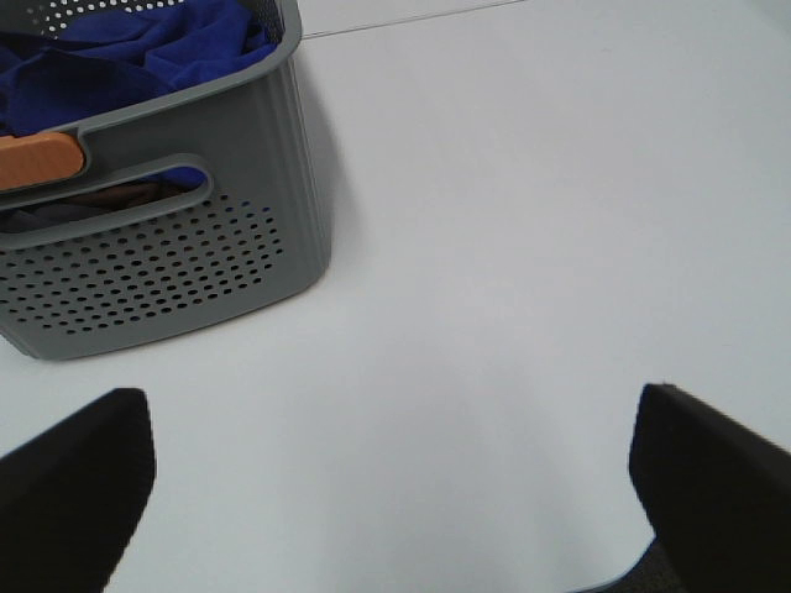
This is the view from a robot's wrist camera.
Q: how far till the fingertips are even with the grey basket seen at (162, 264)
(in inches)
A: approx. 10.0 inches
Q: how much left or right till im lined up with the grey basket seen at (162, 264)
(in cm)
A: left 13.8 centimetres
